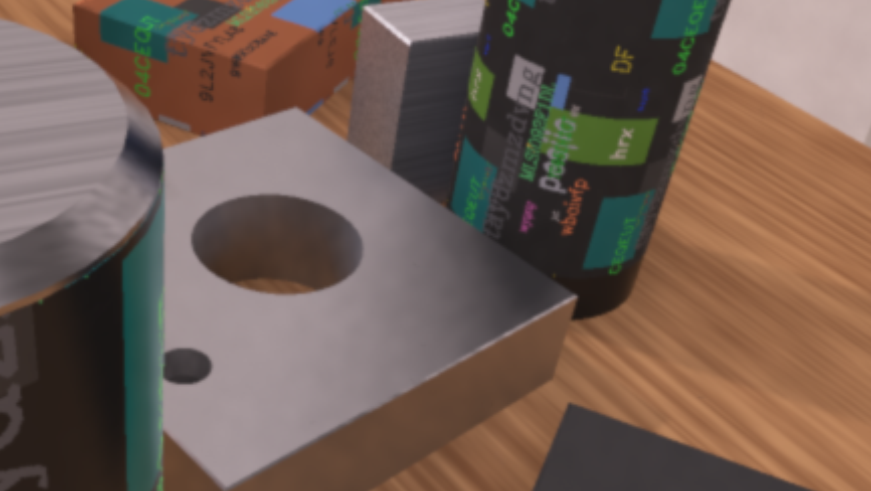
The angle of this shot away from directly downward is 56 degrees.
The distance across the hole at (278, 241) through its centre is 42 mm.
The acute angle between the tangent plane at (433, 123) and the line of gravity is 0 degrees.
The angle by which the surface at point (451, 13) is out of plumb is 90 degrees.
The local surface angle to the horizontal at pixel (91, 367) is 90 degrees.
